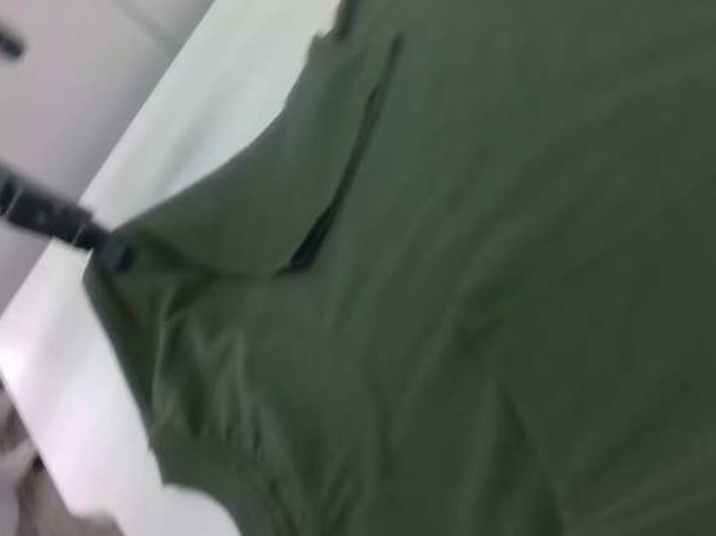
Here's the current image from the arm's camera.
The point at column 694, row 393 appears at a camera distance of 0.246 meters.
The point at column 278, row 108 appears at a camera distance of 0.610 meters.
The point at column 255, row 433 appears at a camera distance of 0.388 meters.
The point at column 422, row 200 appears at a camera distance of 0.397 meters.
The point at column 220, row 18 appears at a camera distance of 0.838 meters.
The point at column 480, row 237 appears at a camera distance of 0.349 meters.
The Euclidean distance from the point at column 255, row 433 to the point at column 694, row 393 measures 0.218 meters.
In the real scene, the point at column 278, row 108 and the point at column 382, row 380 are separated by 0.328 meters, point to point.
